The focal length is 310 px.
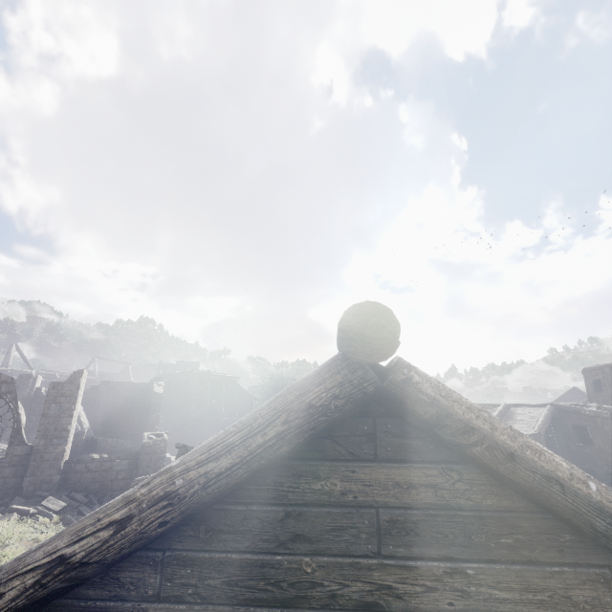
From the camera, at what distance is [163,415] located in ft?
130

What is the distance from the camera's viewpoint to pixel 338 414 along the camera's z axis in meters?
2.13

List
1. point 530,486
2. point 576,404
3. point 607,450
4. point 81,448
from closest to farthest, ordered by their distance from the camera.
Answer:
point 530,486, point 607,450, point 576,404, point 81,448

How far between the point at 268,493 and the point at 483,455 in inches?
59.4

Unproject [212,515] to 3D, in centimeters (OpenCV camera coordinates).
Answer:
(-66, 149, 218)

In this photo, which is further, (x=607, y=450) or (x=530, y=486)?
(x=607, y=450)

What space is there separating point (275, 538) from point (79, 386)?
18.7 metres

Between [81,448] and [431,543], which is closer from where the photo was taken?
[431,543]

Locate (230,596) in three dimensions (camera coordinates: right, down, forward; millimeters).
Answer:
(-505, 1954, 2061)

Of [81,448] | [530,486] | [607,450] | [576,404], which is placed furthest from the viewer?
[81,448]

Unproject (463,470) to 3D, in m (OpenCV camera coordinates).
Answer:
(1.11, 1.17, 2.16)

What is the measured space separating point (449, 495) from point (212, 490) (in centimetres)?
164

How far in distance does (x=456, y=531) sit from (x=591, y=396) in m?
31.8

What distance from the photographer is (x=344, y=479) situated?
2.19 meters

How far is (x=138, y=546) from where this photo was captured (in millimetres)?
2086

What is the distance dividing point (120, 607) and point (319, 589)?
1.36 m

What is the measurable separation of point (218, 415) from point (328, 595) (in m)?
43.9

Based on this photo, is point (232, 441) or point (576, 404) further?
point (576, 404)

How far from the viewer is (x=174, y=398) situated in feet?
129

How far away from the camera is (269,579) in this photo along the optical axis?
207 centimetres

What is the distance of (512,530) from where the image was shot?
2.07m

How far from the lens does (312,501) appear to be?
2.17 m

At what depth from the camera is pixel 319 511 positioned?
215cm
